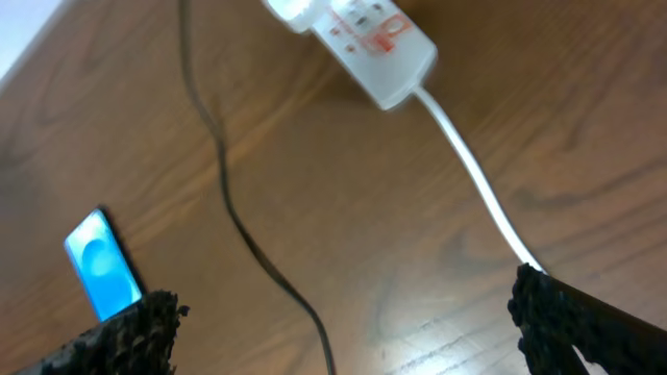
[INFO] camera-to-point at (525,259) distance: 26.4 cm.
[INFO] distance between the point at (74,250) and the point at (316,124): 34.0 cm.
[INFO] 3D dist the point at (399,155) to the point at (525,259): 13.0 cm.
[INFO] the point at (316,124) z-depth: 32.5 cm.
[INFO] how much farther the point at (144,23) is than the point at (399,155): 10.3 cm.
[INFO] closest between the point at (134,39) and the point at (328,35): The point at (328,35).
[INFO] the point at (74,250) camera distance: 40.9 cm.
